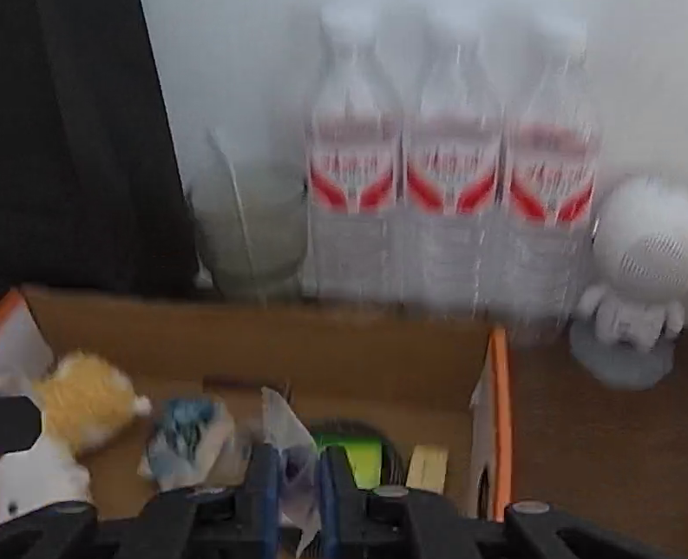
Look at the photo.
> the spot at pixel (9, 224) vs the spot at pixel (188, 133), which is further away
spot at pixel (188, 133)
> From where this photo was taken, how far away is the spot at pixel (366, 463), in centimeters? Leave out the unit.
34.5
> How far does the camera sit from the spot at pixel (426, 223), in centimeters? Leave out the unit.
40.7
> How far away from the viewer does the spot at pixel (127, 125) sit, in centimeters? Leave out the unit.
40.4
> 50 centimetres — is the spot at pixel (28, 62) closer than that to the camera? Yes or no?
Yes
> Between the spot at pixel (9, 224) and the spot at pixel (426, 223), what's the distance, in centimeters? Leave out the unit.
28.1
